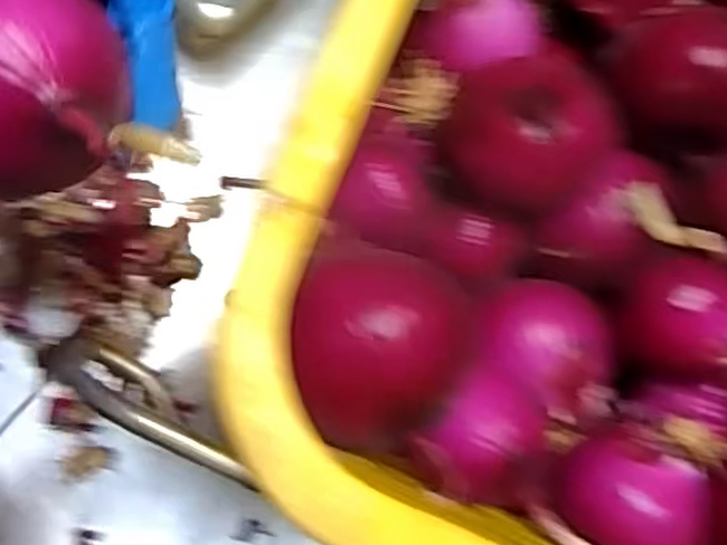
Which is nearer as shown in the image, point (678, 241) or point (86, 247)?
point (678, 241)

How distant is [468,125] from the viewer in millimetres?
397

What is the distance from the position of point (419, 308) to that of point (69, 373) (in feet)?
0.908

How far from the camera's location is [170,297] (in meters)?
0.511

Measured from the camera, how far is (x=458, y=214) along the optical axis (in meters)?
0.425

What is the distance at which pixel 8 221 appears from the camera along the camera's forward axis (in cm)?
48.4

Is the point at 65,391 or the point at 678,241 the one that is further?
the point at 65,391

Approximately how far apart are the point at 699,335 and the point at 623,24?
17.1 cm

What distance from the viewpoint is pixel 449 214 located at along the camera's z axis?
425mm

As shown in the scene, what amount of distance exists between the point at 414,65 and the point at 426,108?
2.6 cm

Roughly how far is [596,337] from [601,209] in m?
0.069

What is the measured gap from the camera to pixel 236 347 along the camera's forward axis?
9.07 inches

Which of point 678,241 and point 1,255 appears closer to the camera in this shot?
point 678,241

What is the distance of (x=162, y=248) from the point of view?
503 mm

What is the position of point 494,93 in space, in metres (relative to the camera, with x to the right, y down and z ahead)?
(0.062, -0.091, 0.392)

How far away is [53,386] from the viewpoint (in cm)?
48.1

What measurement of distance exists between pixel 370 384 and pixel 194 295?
23.8cm

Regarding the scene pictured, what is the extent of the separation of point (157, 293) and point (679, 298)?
0.305 m

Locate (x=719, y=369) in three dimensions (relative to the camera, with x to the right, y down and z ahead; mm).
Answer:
(165, 43, 423)

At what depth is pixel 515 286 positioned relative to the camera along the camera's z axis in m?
0.445

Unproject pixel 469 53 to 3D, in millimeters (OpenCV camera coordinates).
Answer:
(55, -123, 428)
